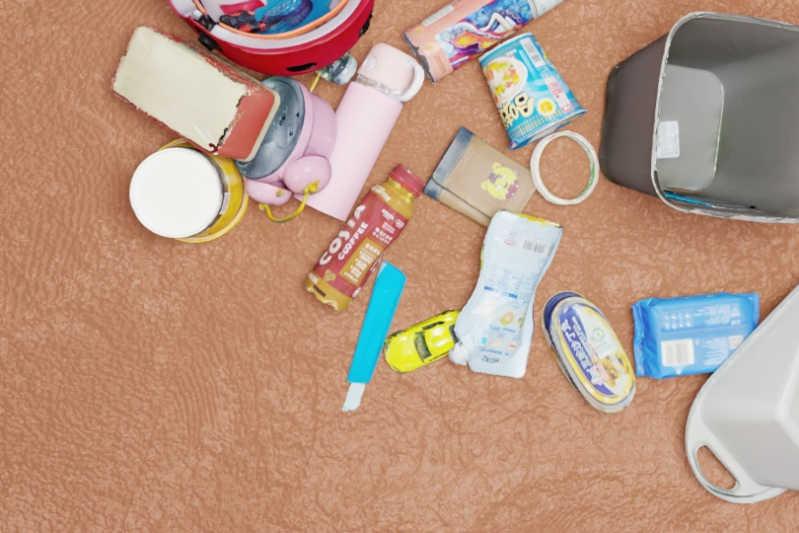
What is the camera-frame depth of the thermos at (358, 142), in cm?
100.8
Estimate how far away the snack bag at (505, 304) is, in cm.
103.8
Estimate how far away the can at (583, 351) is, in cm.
105.9
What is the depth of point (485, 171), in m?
1.034
